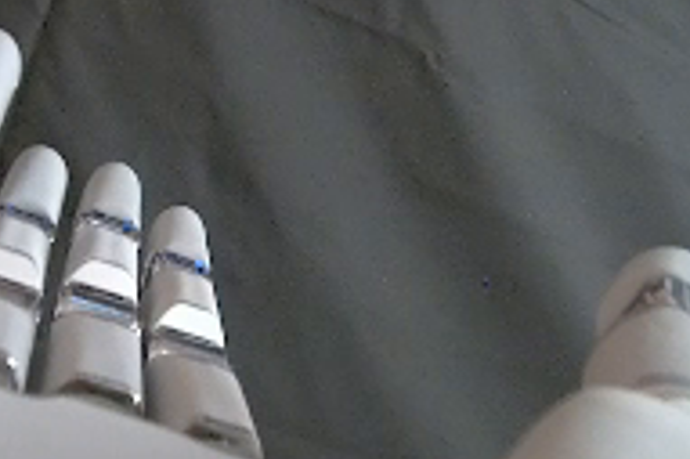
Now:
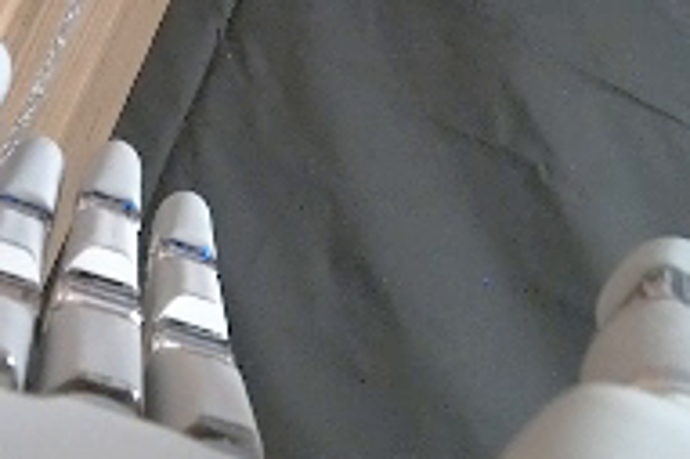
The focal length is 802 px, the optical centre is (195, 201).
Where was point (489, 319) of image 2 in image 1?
[370, 217]
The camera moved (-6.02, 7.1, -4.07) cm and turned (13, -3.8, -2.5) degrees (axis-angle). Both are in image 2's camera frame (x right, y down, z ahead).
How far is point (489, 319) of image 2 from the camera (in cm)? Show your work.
Same point in image 1: (370, 217)
Lens distortion: small, but non-square pixels can throw off triangulation
Estimated depth ~ 64.3 cm
